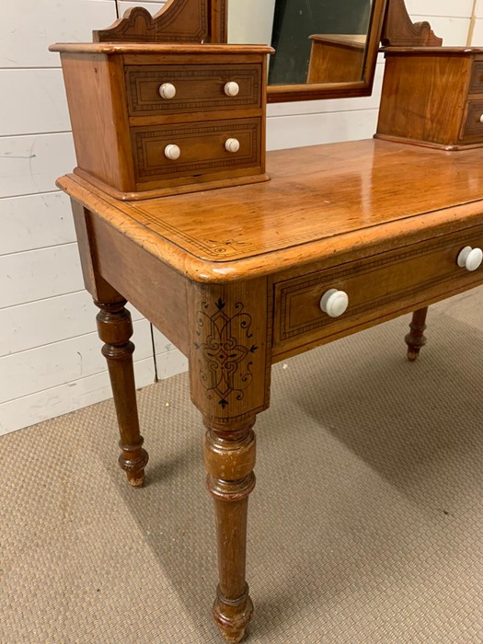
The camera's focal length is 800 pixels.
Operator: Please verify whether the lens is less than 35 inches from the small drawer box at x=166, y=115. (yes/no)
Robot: No
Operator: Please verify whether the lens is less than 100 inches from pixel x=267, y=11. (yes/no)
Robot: Yes
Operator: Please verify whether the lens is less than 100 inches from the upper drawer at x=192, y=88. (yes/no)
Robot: Yes
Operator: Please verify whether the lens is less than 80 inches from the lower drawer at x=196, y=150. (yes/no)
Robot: Yes
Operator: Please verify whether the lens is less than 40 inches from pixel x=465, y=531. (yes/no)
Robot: No
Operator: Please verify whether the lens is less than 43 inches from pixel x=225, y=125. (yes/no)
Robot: No
